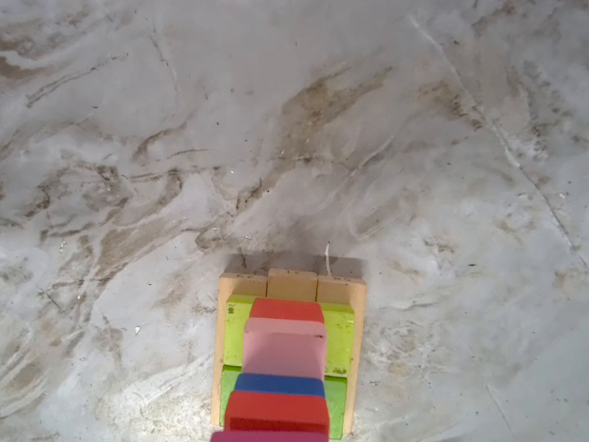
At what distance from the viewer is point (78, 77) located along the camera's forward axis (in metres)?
0.201

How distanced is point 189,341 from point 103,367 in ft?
0.171

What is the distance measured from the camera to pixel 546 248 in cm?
20.6

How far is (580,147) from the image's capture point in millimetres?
204

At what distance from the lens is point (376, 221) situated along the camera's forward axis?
205 mm

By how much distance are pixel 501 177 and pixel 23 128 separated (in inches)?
9.74

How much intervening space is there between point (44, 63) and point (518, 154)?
243mm

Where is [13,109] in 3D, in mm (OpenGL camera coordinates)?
(-148, 54, -201)

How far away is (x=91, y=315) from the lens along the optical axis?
0.205 meters

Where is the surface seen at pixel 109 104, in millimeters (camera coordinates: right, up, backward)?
(-97, 56, -201)

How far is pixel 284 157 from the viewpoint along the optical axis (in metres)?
0.203

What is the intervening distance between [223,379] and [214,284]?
4.9 centimetres

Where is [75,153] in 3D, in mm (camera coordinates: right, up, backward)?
(-116, 33, -202)

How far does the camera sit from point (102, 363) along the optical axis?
0.206 metres

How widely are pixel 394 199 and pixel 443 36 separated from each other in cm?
7.5

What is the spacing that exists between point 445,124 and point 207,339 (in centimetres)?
16.1

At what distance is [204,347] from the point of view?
206mm

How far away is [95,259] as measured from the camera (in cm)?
20.4
